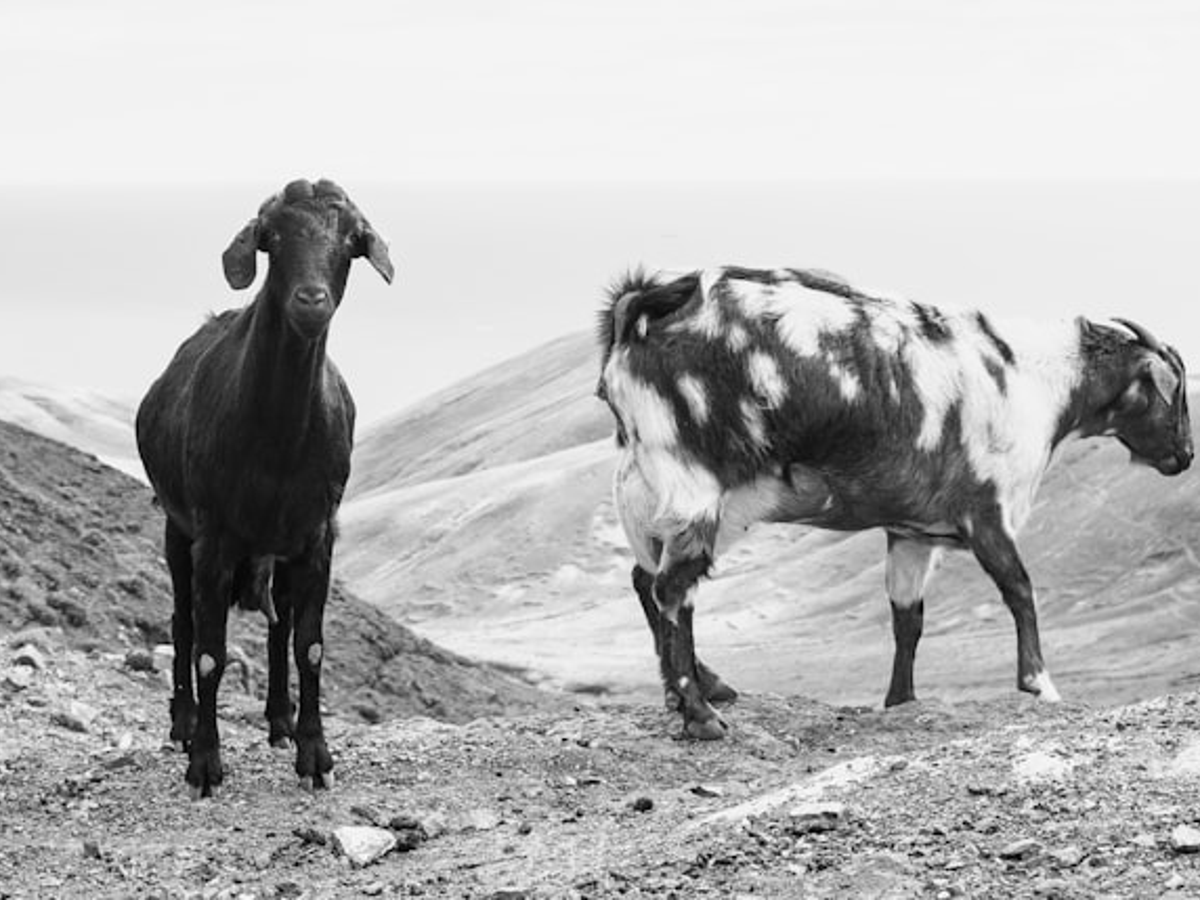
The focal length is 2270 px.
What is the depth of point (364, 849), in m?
10.305
